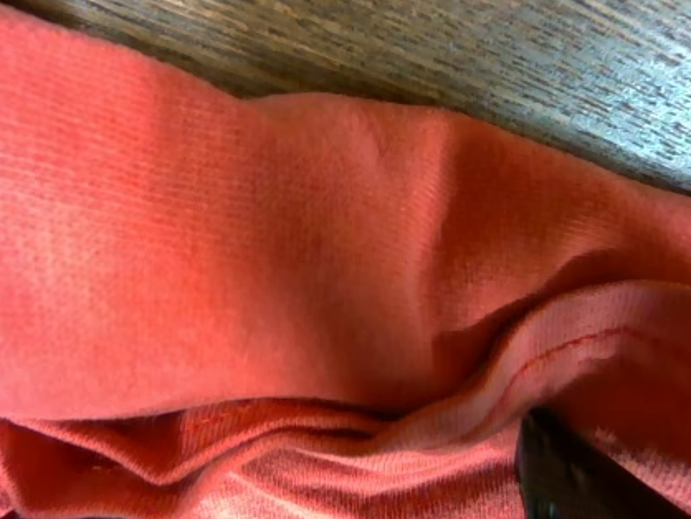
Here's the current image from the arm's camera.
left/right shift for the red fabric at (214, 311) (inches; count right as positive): -0.6
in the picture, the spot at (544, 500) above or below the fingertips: below
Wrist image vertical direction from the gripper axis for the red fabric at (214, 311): up
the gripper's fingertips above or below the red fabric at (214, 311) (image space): below
